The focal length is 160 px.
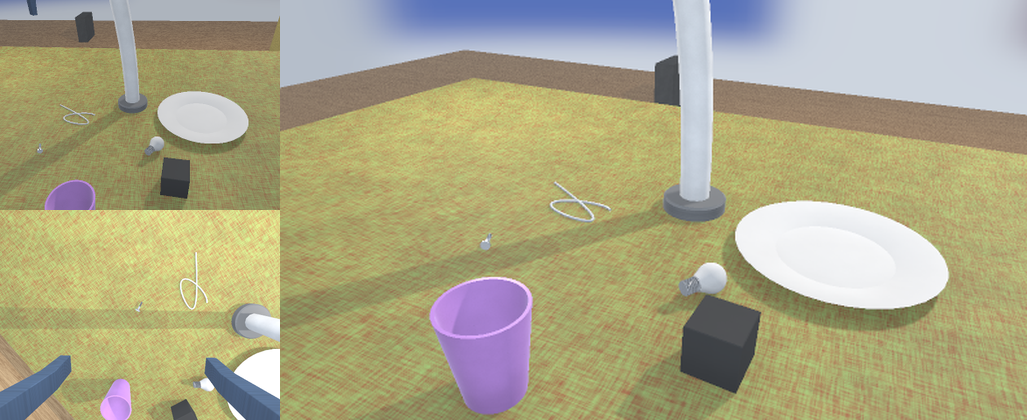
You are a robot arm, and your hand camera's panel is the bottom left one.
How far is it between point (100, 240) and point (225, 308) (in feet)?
1.191

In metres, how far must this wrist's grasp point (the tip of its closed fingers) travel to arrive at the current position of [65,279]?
0.372

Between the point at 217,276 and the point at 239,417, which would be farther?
the point at 239,417

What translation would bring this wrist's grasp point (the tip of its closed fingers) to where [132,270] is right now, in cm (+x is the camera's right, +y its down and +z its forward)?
(-1.7, -15.1, 28.3)

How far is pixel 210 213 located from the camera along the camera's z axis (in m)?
0.384

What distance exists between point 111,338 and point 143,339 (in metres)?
0.088

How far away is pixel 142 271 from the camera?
16.10 inches

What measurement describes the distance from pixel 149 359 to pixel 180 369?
0.296ft

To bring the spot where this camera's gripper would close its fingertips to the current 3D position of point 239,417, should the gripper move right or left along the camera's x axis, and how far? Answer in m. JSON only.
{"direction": "right", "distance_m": 0.282}

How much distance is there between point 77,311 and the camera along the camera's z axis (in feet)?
1.408

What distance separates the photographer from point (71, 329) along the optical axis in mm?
438

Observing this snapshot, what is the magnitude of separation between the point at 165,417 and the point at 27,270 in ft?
1.835

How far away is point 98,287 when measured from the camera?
41.8 cm

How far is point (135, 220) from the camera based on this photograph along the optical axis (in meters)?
0.390

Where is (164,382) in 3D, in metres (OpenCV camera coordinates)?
(0.071, 0.192, 0.457)

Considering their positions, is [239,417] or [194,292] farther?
[239,417]

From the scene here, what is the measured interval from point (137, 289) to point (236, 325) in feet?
0.880

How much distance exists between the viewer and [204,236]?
1.288 ft

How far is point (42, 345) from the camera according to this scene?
447 millimetres

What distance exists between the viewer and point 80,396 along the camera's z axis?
47.0 cm

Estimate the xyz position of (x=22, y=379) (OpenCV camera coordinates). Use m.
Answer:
(-0.413, 0.225, 0.563)

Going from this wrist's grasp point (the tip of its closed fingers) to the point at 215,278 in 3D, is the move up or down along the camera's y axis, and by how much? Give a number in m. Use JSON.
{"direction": "up", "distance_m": 0.131}

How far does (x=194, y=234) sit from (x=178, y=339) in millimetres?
267

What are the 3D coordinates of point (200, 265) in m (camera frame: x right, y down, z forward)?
(0.153, -0.124, 0.404)

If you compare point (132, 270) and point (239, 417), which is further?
point (239, 417)
